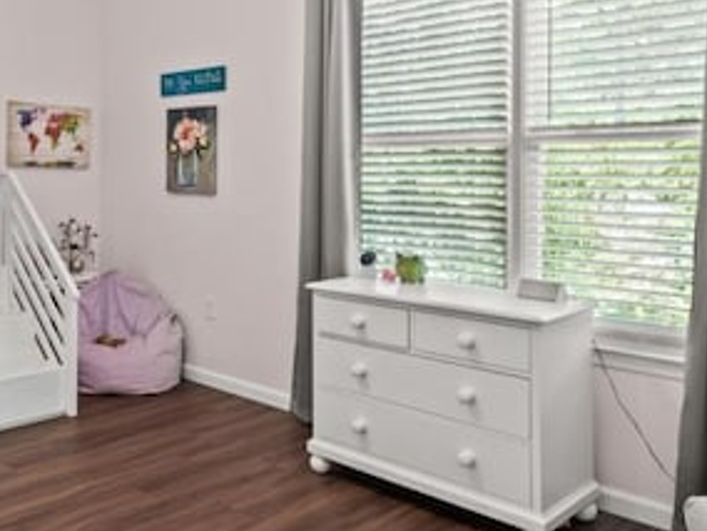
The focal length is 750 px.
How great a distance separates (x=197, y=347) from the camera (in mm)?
4662

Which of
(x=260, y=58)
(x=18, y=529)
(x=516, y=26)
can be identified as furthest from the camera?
(x=260, y=58)

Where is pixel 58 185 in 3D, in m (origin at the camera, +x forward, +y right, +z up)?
(4.86, -2.03, 0.54)

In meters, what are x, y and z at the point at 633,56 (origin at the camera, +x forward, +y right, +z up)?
(3.11, 1.03, 0.81)

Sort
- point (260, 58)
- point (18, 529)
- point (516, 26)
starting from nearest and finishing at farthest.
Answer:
point (18, 529) → point (516, 26) → point (260, 58)

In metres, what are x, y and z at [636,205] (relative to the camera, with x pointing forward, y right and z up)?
(3.18, 1.03, 0.25)

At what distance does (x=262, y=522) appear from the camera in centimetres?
294

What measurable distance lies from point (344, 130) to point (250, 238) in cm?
96

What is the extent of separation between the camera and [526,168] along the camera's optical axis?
3.42 meters

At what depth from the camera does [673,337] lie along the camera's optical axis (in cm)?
316

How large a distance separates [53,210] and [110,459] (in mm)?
2152

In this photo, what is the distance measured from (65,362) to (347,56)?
2.19 meters

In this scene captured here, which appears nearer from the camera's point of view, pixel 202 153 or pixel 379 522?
pixel 379 522

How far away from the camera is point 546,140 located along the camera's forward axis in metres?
3.36

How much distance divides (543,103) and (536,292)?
0.79m

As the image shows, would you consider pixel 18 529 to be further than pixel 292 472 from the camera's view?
No

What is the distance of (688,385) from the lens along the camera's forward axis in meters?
3.00

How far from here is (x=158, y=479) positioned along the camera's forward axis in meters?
3.21

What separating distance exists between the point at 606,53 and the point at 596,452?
1.57m

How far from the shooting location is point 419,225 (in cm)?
375

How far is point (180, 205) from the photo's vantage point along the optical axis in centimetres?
465

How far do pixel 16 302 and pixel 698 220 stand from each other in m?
3.31

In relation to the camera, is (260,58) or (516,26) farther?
(260,58)
